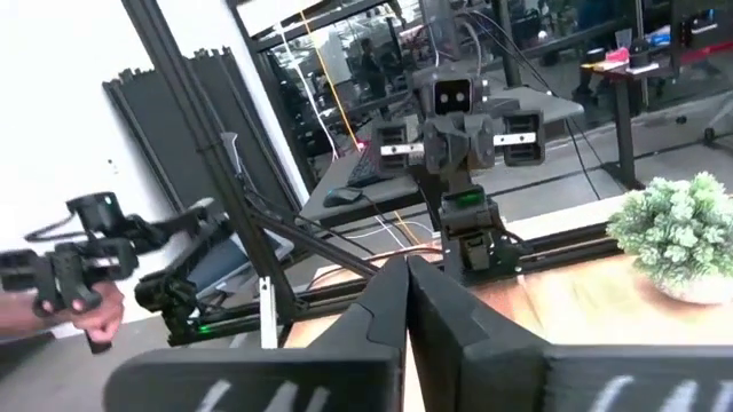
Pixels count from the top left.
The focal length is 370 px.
**Point (284, 116) to point (294, 181), how far? (in m)**
0.65

**Please tell me the depth of point (170, 40) as seen from the camera. (in m)**
0.52

**From where this photo was taken, how far away is point (289, 113)? (in m)**
3.66

**distance camera point (284, 116)
(in m)**
3.58

**What is the distance between point (64, 139) and point (290, 173), measured point to point? (in m)**
1.65

